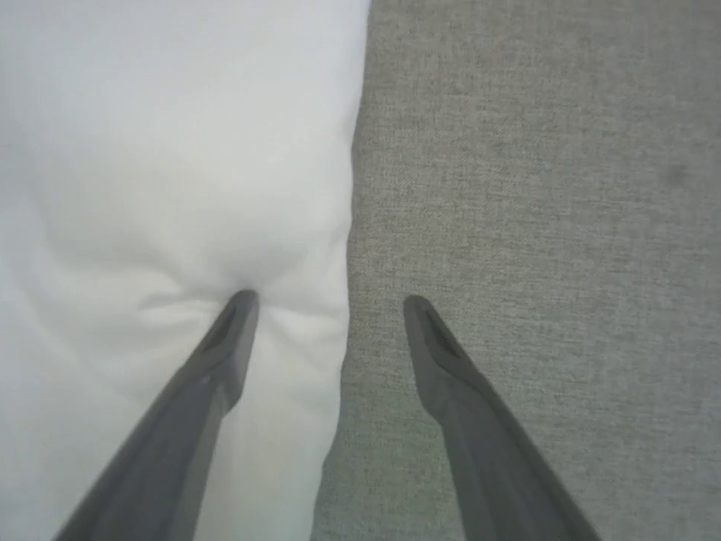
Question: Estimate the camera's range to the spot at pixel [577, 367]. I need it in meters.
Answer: 0.128 m

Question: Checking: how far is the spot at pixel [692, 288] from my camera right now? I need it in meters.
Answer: 0.127 m

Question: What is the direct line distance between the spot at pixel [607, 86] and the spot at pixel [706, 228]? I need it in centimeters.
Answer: 5.5 cm

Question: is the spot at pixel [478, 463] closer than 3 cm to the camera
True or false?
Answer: False

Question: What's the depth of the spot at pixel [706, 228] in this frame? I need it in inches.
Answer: 5.0 in

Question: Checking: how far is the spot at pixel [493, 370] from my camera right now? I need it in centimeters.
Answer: 12.7 cm

